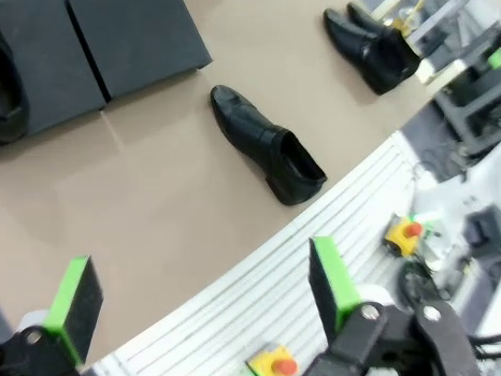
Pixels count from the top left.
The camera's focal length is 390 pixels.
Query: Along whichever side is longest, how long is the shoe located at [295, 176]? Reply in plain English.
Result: Roughly 27.1 centimeters.
